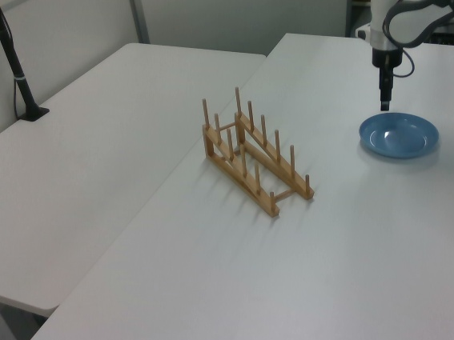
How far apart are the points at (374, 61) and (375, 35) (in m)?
0.08
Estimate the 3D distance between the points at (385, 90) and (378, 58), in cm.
8.4
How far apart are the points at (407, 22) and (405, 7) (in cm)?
3.1
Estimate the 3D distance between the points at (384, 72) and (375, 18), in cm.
14.1
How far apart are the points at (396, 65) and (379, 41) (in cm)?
8.5
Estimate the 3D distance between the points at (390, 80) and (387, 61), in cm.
4.8
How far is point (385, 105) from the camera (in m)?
1.28
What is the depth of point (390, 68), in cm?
123.0
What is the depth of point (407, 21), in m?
1.03
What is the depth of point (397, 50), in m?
1.21
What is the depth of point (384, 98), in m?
1.25
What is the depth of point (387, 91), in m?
1.24
